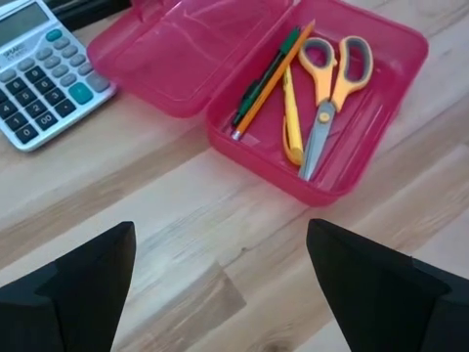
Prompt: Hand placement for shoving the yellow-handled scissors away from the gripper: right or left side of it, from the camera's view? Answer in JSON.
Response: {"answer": "left"}

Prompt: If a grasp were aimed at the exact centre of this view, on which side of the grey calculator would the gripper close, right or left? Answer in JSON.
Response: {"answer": "right"}

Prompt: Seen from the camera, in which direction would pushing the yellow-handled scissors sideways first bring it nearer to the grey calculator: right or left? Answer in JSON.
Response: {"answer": "left"}

